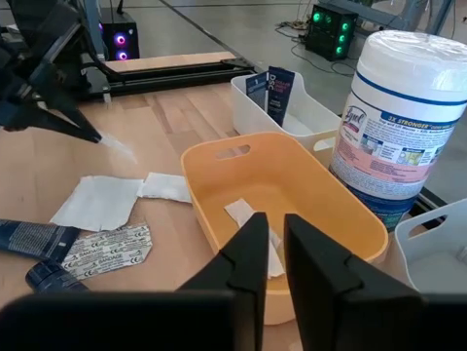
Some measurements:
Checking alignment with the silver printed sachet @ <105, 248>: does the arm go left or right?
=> left
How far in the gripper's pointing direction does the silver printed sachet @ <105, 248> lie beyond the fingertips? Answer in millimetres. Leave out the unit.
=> 188
